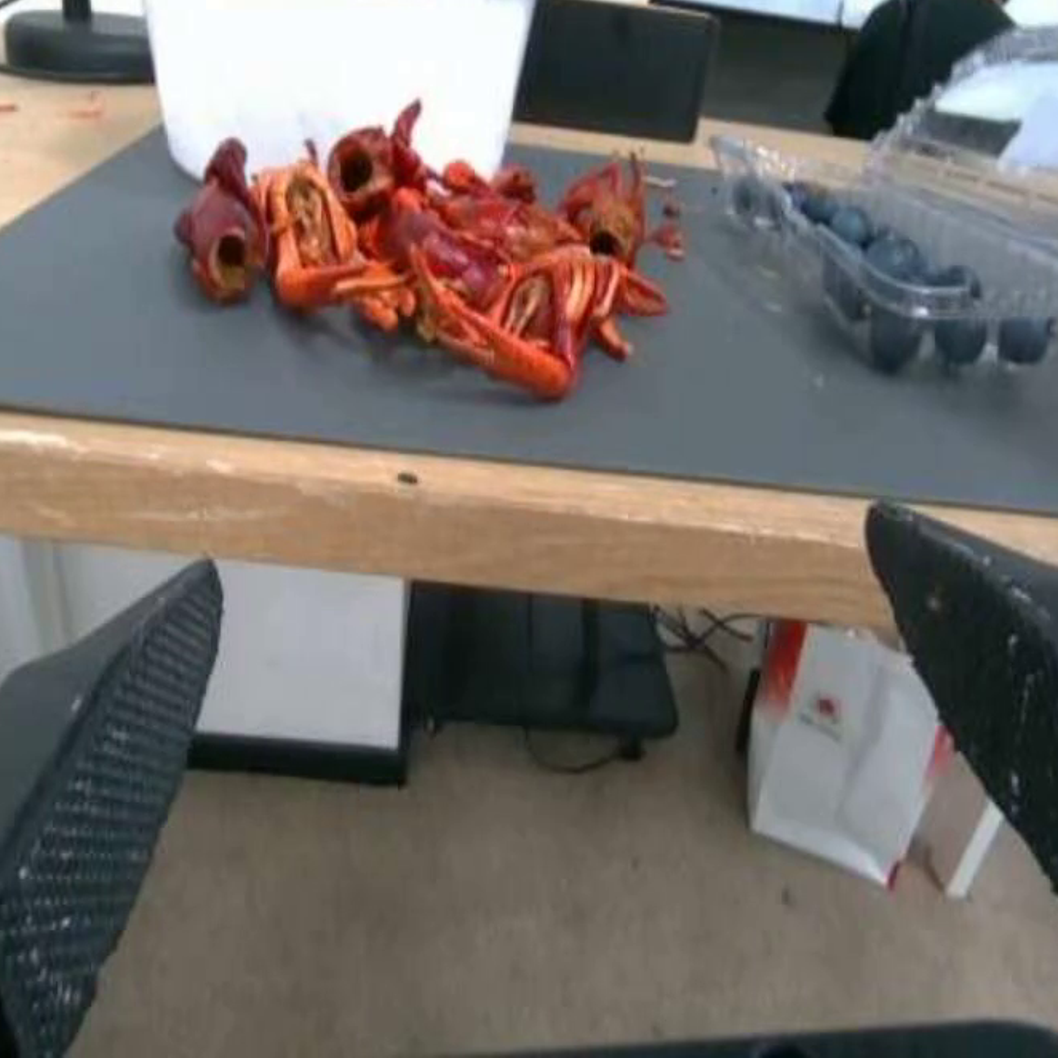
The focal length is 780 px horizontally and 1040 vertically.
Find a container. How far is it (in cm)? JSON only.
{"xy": [280, 45], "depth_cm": 35.1}
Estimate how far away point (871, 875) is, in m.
1.132
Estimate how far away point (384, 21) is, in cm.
34.6
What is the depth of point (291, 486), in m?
0.212
